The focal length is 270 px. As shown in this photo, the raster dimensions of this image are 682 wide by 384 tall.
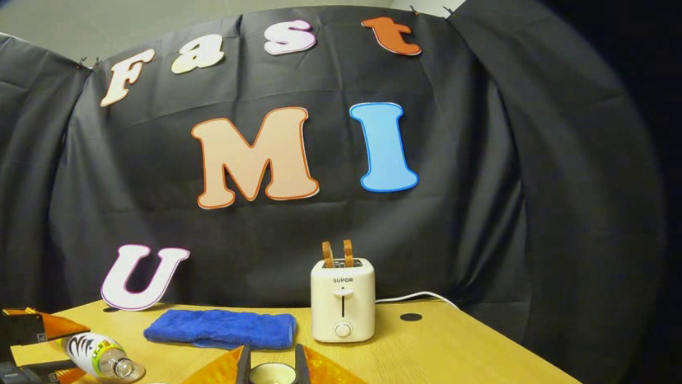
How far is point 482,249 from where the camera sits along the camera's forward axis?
0.67 m

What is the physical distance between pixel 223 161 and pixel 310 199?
31.1cm

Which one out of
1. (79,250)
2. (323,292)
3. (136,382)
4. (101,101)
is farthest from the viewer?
(101,101)

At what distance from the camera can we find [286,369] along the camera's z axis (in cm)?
10.7

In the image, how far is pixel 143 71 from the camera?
33.96 inches

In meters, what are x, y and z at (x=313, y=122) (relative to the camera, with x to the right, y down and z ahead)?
(-0.076, -0.248, 0.798)

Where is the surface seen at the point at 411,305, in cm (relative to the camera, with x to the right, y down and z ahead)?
(21.6, 34.5, 66.3)

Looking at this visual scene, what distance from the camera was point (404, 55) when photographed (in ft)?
2.79

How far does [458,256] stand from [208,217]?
2.534ft

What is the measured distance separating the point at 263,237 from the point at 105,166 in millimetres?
773

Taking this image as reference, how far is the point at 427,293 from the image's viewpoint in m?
0.69

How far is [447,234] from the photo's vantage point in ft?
2.32

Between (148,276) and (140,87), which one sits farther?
(140,87)

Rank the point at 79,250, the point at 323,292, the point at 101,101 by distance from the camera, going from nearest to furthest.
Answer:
1. the point at 323,292
2. the point at 79,250
3. the point at 101,101

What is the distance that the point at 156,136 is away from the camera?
2.555 ft

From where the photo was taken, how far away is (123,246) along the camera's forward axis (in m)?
0.70

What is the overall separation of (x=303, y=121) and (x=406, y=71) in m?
0.43

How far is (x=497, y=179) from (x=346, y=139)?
1.544 feet

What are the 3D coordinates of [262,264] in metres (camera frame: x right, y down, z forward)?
(-0.235, 0.248, 0.743)

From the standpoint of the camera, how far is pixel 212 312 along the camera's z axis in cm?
51.0

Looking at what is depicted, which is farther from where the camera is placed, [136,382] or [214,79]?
[214,79]

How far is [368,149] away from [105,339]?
790 mm

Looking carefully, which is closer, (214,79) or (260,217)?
(260,217)
